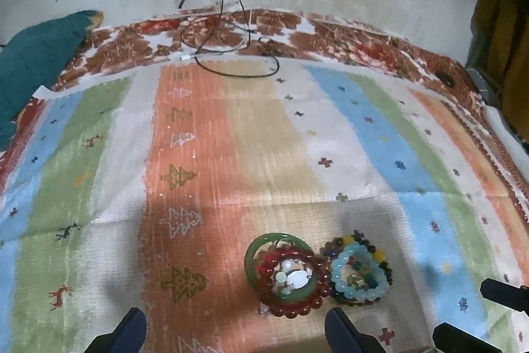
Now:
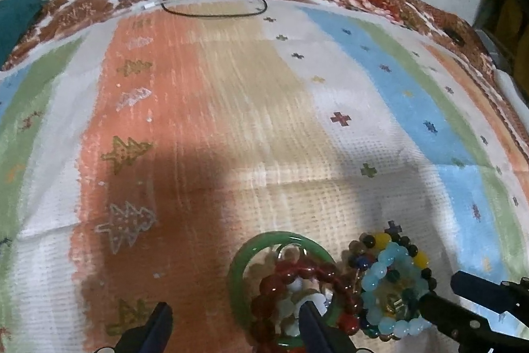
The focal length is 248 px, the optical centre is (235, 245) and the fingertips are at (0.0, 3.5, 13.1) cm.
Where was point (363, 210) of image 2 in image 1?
[335, 222]
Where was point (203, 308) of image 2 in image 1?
[227, 274]
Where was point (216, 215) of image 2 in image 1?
[238, 220]
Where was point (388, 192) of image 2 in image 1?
[355, 211]
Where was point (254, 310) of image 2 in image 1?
[260, 278]
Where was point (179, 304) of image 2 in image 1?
[212, 271]
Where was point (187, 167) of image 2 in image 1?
[221, 189]
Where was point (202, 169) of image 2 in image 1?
[230, 192]
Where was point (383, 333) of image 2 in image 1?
[347, 298]
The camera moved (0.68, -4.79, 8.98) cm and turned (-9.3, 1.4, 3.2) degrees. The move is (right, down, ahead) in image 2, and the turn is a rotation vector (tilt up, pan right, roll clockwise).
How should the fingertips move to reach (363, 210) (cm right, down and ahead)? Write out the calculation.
Same point in image 1: (335, 222)
Lens distortion: too large to triangulate
Depth ≈ 16.6 cm
Right of the camera ≈ 9.5 cm
Down from the camera ≈ -2.6 cm
Offset = (right, down, depth) - fingertips = (9.5, -2.6, 16.6) - (0.0, 3.5, 13.1) = (9.5, -6.1, 3.5) cm
Would the fingertips close on that exact spot? no
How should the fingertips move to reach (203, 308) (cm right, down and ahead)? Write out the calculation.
Same point in image 1: (227, 274)
Lens distortion: small
Without the rotation = (227, 274) rotated by (9.3, -1.4, -3.2) degrees = (221, 234)
Parallax in y = 234 - 308 = -74 px
Pixels from centre = 234 - 245 = -11 px
Depth = (focal length * move down - pixels from centre * move ahead) / parallax = (248 * (-4.79) - (-11) * 8.98) / (-74) = (-1187.92 - (-98.78)) / (-74) = -1089.14 / (-74) = 14.7 cm
Right of the camera = (x - centre x) * depth / focal length = (203 - 235) * 14.7 / 248 = -1.9 cm
Down from the camera = (y - centre y) * depth / focal length = (308 - 245) * 14.7 / 248 = 3.7 cm
Offset = (right, down, depth) - fingertips = (-1.9, 3.7, 14.7) - (0.0, 3.5, 13.1) = (-1.9, 0.2, 1.6) cm
Would the fingertips close on that exact spot? no
